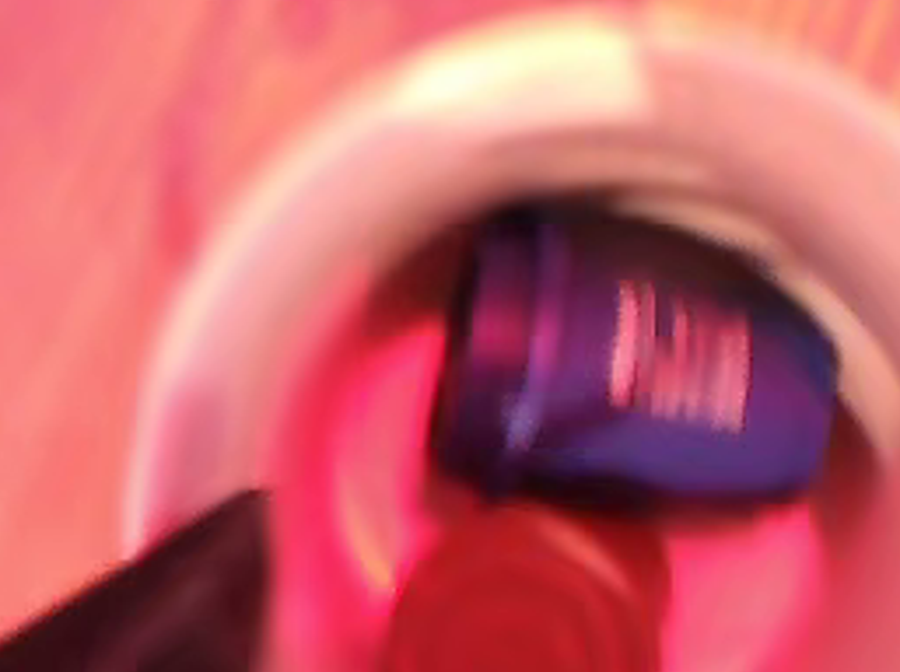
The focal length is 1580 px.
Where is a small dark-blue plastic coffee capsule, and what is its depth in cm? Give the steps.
Pixel: (628, 362)
Edge pixels: (448, 348), (833, 360)
Apparent span = sqrt((833 - 448)^2 + (360 - 348)^2) = 385 px
True span ≈ 4.3 cm
Depth = focal length * true span / apparent span = 1580 * 4.3 / 385 = 17.6 cm
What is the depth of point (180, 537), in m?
0.118
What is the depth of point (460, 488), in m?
0.199
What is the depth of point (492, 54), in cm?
13.6
